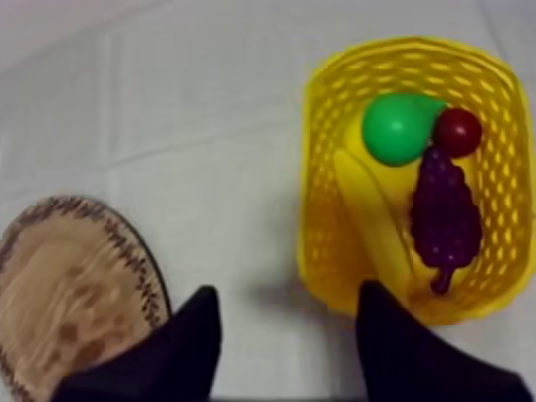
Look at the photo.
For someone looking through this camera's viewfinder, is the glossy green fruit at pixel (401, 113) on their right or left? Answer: right
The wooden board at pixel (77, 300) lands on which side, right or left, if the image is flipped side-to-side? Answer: right
